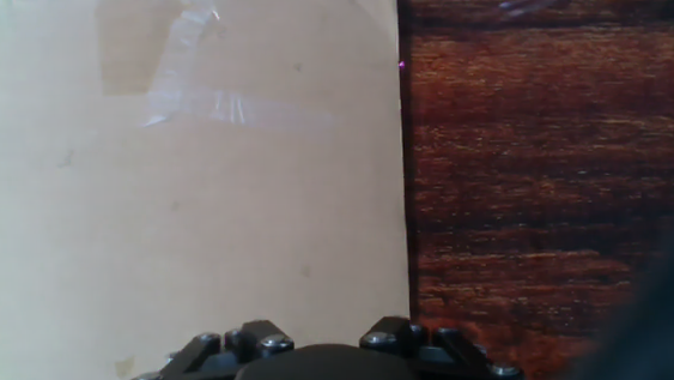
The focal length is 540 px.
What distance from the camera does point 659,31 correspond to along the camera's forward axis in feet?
1.12

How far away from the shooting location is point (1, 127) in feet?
1.11

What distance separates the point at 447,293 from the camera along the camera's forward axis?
35.6cm

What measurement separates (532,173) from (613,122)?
6.0 centimetres

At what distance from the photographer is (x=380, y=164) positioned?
0.34m

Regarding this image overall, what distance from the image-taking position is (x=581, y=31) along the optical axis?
1.118 feet

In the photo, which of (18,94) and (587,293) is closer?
(18,94)

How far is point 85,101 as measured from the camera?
13.17 inches

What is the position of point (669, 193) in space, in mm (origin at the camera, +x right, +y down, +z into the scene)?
(215, 2, 351)

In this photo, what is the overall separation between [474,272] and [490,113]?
10.4 cm

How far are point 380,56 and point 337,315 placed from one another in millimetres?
167

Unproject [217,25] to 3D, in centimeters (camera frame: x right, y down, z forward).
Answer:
(-7.4, -10.1, 33.1)

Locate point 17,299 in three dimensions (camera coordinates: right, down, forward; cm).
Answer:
(-20.4, 6.9, 34.8)

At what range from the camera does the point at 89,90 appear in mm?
334

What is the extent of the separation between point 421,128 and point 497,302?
0.12 metres

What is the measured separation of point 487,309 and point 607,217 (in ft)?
0.32

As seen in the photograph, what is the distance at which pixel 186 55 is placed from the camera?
13.07 inches

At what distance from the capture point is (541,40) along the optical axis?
1.118 ft

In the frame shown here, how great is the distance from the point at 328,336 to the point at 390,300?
0.05 meters
